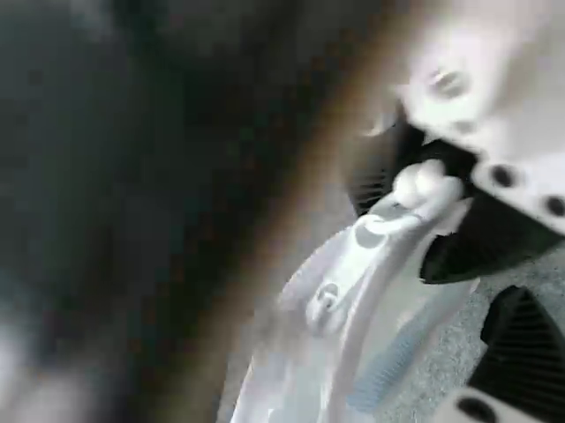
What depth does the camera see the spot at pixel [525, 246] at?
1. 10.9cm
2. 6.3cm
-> 1. 10.9cm
